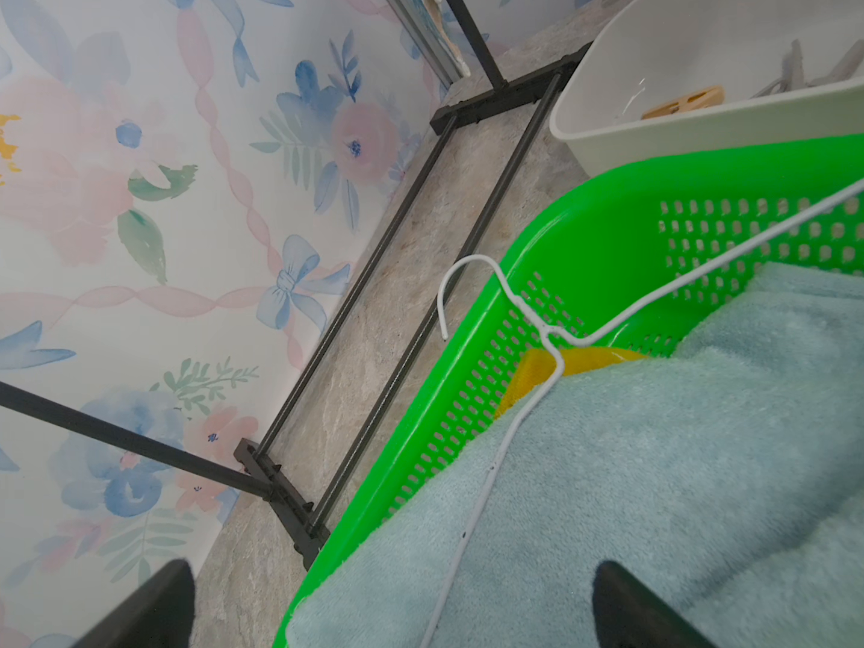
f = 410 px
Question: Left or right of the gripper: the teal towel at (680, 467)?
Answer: right

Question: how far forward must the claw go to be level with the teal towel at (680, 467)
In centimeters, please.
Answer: 6 centimeters

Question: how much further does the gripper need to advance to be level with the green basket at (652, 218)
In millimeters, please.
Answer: 173 millimeters

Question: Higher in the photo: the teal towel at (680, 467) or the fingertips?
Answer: the teal towel at (680, 467)

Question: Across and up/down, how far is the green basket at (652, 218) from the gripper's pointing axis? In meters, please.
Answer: 0.14 meters to the right, then 0.05 meters up

